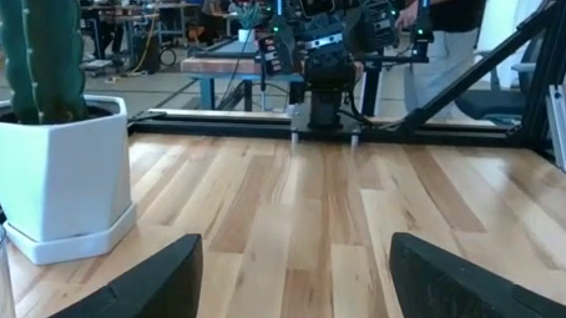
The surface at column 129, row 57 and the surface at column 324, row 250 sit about 5.117 m from each other.
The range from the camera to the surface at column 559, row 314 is 0.065 m.
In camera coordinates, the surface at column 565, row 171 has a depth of 0.639 m.
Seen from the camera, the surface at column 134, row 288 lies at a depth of 0.070 m.
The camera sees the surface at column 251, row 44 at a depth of 2.106 m.
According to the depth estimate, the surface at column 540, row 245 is 0.435 m from the camera.
